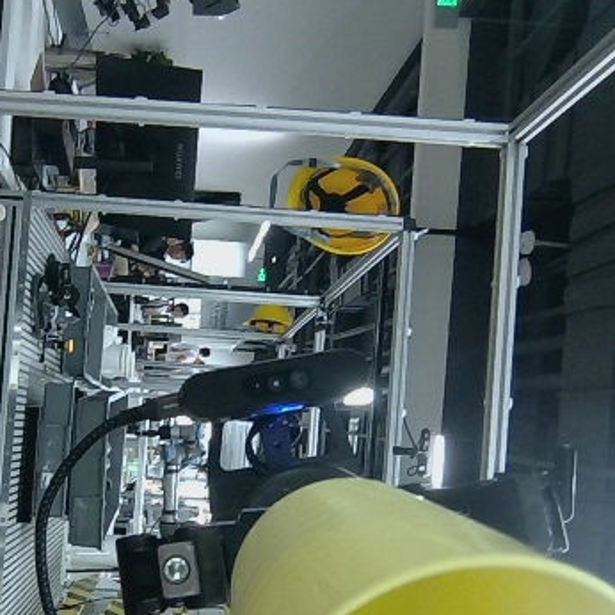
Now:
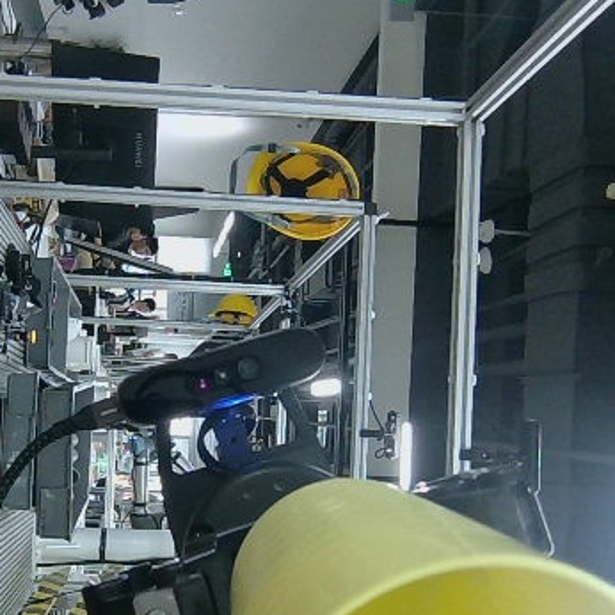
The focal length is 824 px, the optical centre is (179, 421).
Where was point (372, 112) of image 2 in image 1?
[413, 133]
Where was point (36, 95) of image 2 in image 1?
[82, 113]
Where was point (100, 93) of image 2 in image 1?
[145, 112]
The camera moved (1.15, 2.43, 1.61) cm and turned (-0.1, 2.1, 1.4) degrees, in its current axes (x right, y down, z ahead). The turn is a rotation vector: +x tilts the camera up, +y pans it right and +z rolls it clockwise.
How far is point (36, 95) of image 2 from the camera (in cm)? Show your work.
In image 1: (82, 113)
Lens distortion: small
Without the rotation = (82, 113) rotated by (0.1, -2.1, -1.4) degrees = (44, 113)
Disparity in y = 113 - 95 = 18 px
Pixels from centre = 113 - 421 = -308 px
Depth = (focal length · move down - pixels from centre · move ahead) / disparity = (824 · 2.43 - (-308) · 1.61) / 18 = (2002.32 - (-495.88)) / 18 = 2498.2 / 18 = 138.8 cm
